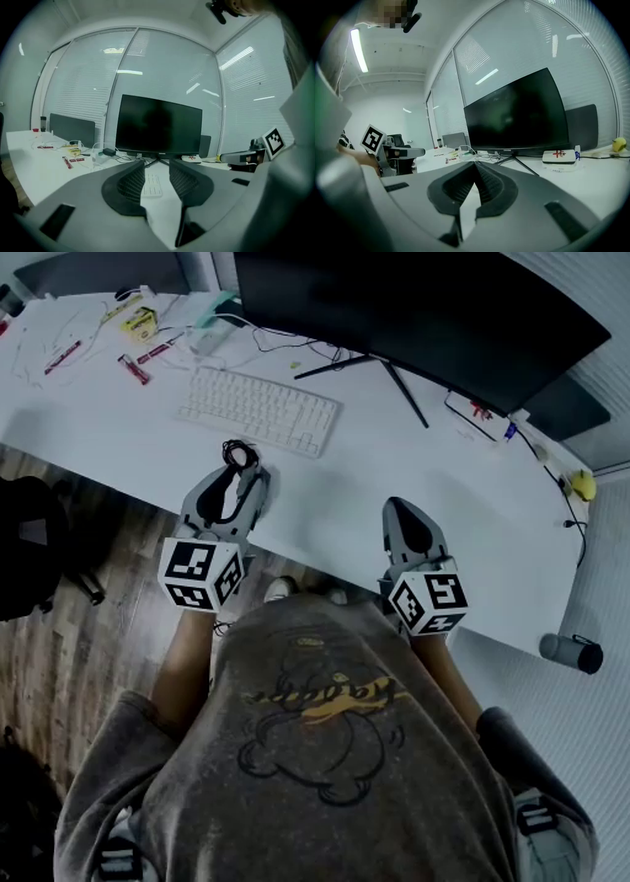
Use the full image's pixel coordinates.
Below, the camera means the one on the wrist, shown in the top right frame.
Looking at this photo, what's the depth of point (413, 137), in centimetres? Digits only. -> 219.1
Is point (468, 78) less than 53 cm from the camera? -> no
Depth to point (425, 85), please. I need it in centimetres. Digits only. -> 237.4
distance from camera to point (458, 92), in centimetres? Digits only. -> 90.5
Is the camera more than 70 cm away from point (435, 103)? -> yes
